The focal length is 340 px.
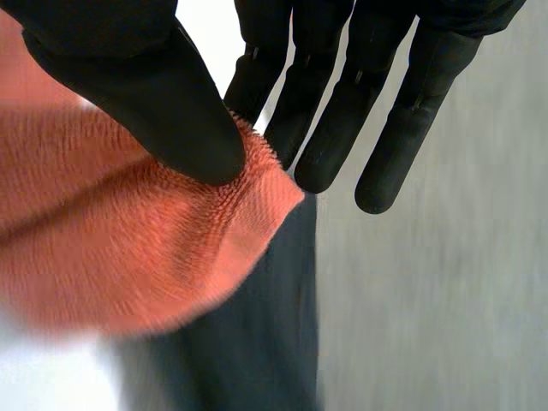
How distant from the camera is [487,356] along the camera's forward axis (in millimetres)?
570

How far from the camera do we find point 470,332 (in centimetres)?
57.1

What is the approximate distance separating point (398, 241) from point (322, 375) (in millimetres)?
331

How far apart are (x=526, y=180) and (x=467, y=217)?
0.309ft

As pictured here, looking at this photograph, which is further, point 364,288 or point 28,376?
point 364,288

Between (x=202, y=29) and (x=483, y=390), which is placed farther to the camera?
(x=483, y=390)

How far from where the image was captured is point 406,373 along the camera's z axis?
2.052 feet

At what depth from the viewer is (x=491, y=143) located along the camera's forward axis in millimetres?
500

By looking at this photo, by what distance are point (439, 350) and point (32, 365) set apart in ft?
2.040

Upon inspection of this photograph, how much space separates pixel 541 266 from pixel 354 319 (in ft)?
1.024

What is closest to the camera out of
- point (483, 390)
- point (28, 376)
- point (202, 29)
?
point (28, 376)

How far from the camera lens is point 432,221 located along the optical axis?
0.552 m

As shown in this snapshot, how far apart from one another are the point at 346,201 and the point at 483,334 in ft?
1.051

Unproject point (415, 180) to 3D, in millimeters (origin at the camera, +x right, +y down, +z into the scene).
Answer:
(235, -37, 546)

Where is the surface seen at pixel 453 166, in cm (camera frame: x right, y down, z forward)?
(28.5, -5.7, 52.4)

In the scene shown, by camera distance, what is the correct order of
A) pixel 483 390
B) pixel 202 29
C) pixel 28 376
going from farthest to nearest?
1. pixel 483 390
2. pixel 202 29
3. pixel 28 376

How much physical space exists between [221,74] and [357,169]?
26.7 cm

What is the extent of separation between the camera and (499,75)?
47.8 cm

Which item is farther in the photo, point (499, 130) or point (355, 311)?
point (355, 311)

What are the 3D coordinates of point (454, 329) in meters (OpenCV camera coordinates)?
(0.317, 0.219, 0.578)

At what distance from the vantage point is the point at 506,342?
0.555 metres

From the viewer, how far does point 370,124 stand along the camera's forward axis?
1.806 ft

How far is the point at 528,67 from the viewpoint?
46.5cm
